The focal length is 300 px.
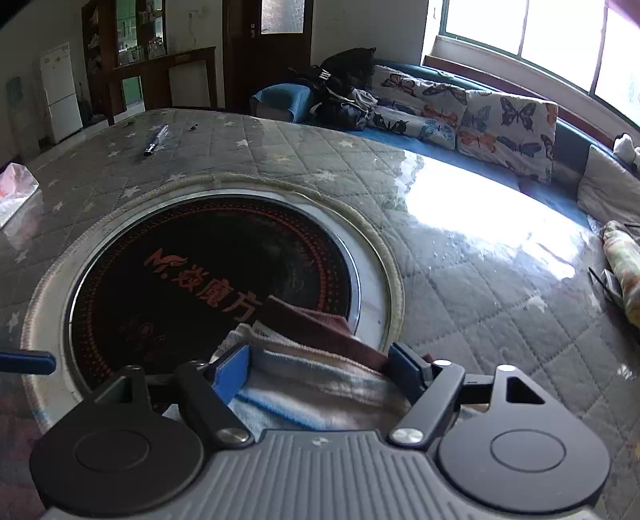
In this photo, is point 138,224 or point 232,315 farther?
point 138,224

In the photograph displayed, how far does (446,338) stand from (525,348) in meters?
0.070

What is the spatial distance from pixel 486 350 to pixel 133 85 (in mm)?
5141

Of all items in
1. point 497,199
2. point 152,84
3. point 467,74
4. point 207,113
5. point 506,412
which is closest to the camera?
point 506,412

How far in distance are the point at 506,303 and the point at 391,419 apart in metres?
0.165

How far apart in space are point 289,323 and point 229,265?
0.339 ft

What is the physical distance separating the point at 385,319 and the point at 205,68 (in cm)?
296.0

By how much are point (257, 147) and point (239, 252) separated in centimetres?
22.1

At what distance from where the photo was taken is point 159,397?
0.267ft

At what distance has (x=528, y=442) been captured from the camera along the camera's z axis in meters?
0.045

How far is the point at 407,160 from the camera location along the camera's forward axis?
383 mm

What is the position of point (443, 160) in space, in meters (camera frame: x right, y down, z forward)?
(0.582, -0.547, 1.236)

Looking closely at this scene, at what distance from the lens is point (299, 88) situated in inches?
49.45

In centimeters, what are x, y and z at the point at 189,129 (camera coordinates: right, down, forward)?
(-23.5, -26.6, 45.3)

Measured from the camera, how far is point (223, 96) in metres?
2.284

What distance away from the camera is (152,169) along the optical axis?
1.120 ft

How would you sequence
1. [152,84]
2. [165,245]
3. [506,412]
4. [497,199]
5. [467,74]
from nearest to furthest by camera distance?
1. [506,412]
2. [165,245]
3. [497,199]
4. [467,74]
5. [152,84]

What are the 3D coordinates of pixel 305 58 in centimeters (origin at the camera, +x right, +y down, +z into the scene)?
(-11.1, -163.2, 177.6)

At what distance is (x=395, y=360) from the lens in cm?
12.1

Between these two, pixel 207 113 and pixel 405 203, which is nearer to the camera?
pixel 405 203

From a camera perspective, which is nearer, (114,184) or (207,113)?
(114,184)

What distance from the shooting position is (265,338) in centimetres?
13.6

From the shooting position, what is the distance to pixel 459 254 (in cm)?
24.9
